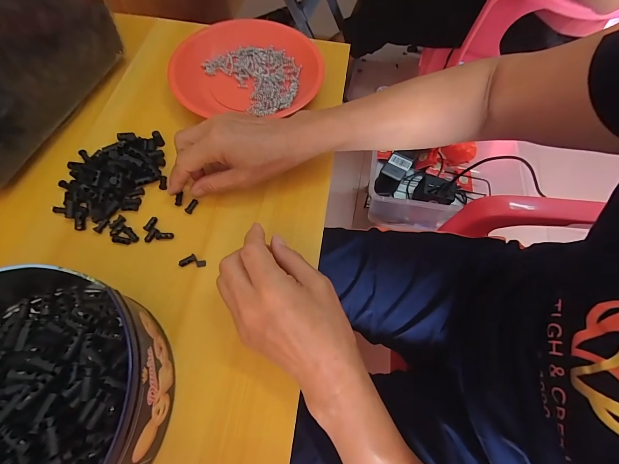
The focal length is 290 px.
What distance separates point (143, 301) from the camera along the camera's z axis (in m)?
0.281

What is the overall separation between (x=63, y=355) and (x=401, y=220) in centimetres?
59.5

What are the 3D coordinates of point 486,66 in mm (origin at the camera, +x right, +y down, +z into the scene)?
(179, -167, 298)

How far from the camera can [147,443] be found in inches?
8.33

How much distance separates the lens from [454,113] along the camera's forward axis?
312 mm

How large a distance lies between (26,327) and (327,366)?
249 millimetres

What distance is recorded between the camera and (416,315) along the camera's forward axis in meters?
0.409

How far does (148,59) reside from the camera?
17.73 inches

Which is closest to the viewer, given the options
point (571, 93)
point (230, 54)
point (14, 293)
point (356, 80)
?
point (571, 93)

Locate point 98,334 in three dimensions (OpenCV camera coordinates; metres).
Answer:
(-0.173, 0.084, 0.243)

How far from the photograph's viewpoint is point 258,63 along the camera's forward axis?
1.357 feet

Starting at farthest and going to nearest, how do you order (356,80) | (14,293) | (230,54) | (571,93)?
(356,80), (230,54), (14,293), (571,93)

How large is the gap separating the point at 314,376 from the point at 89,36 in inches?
18.06

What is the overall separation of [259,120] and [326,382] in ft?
0.799

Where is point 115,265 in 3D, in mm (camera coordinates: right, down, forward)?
(-191, 33, 290)

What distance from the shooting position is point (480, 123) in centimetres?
32.2

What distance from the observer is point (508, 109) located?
281 millimetres

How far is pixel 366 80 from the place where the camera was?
1.212 meters

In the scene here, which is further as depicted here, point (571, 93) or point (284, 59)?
point (284, 59)

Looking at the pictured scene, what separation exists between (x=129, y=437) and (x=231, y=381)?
0.266 ft

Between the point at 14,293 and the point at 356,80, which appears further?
the point at 356,80

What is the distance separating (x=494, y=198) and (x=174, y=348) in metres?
0.425

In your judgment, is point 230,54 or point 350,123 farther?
point 230,54
